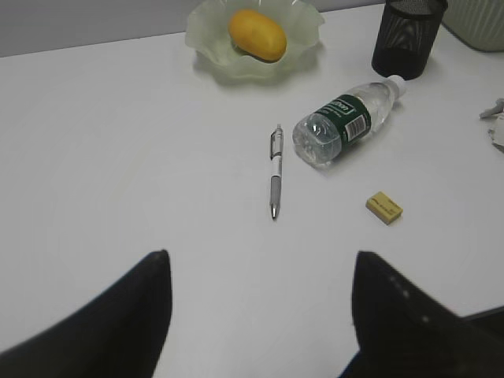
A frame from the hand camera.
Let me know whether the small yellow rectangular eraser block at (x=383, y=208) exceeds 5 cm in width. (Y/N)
N
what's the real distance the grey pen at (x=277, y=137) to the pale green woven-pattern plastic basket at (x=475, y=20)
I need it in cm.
38
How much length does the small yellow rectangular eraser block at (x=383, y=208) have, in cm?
3
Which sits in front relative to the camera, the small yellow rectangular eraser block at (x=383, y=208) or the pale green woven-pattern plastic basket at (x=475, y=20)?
small yellow rectangular eraser block
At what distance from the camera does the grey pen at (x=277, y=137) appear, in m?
0.49
